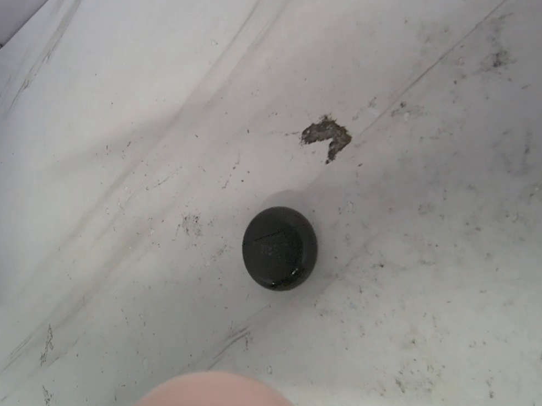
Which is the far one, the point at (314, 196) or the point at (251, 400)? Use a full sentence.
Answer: In this photo, of the point at (314, 196) and the point at (251, 400), the more distant one is the point at (314, 196).
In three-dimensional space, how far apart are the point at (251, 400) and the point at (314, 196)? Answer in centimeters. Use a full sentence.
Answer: A straight line from the point at (251, 400) to the point at (314, 196) would be 17.2 cm long.
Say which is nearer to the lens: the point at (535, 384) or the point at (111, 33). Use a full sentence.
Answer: In the comparison between the point at (535, 384) and the point at (111, 33), the closer to the camera is the point at (535, 384).
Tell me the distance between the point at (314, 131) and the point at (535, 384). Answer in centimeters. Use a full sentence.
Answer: The direct distance between the point at (314, 131) and the point at (535, 384) works out to 16.3 cm.
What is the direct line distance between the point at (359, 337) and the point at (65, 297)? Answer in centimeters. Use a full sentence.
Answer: The Euclidean distance from the point at (359, 337) to the point at (65, 297) measures 31.9 cm.
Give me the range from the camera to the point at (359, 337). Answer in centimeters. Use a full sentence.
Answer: The point at (359, 337) sits 21.8 cm from the camera.
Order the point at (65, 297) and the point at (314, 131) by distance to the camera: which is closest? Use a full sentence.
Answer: Comparing how far the point at (65, 297) and the point at (314, 131) are from the camera, the nearer is the point at (314, 131).
